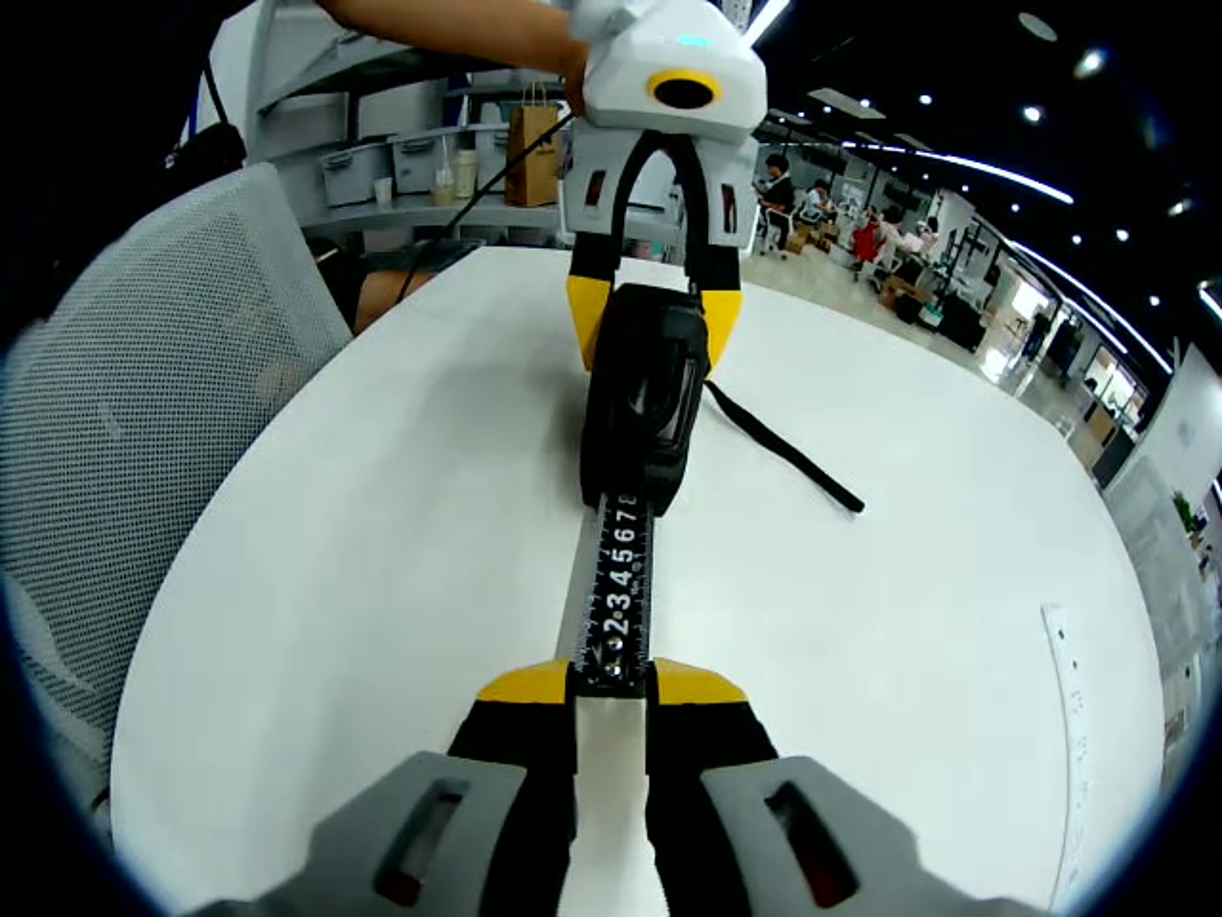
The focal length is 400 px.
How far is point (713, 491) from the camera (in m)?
0.21
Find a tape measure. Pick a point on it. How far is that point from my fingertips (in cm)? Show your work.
Where the fingertips would meet: pixel (632, 655), depth ≈ 12.5 cm
Tape measure: pixel (613, 640), depth ≈ 12.3 cm
Forward = object depth - fingertip depth = 12.3 - 12.5 = -0.2 cm
Right of the fingertips ≈ -0.6 cm
Down from the fingertips ≈ -0.7 cm
Distance = √(forward² + right² + down²) = √((-0.2)² + (-0.6)² + (-0.7)²) = 0.9 cm
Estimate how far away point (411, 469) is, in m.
0.19
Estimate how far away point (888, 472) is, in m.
0.25
